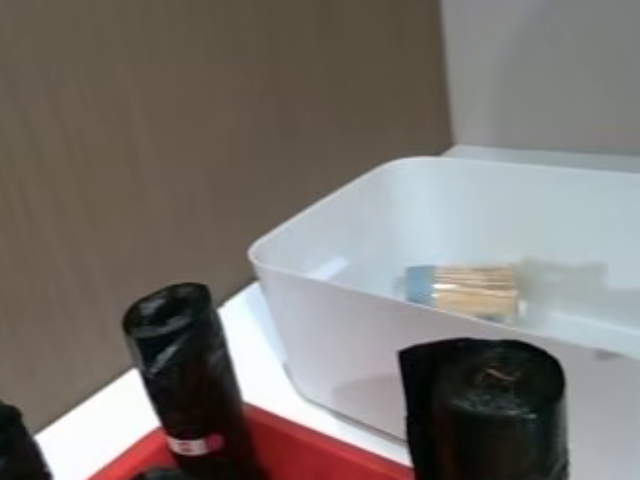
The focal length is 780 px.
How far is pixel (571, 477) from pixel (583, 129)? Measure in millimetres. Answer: 538 millimetres
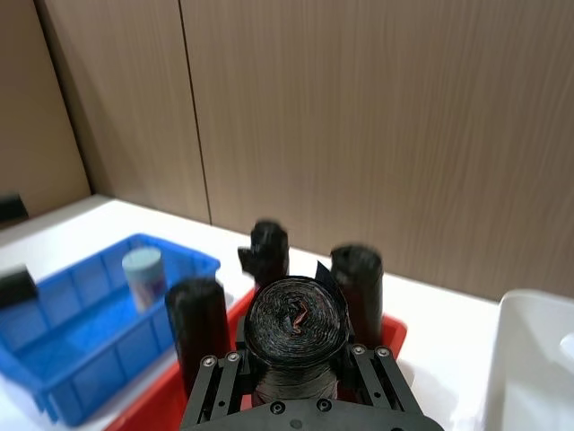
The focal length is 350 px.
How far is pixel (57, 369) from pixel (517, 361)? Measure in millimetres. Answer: 503 millimetres
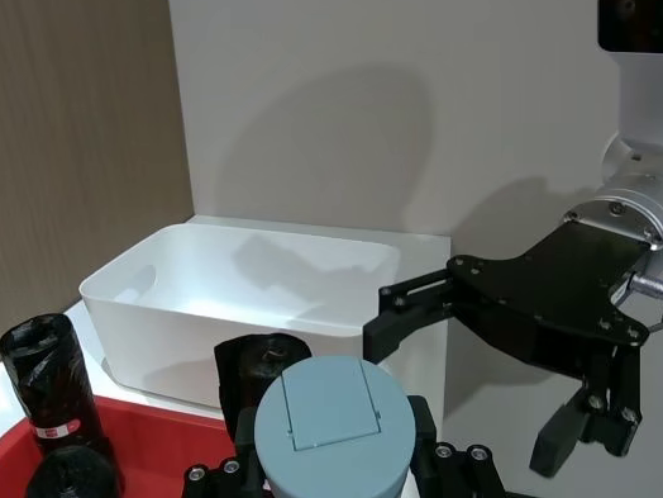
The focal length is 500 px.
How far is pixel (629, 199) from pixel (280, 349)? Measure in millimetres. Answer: 211 millimetres
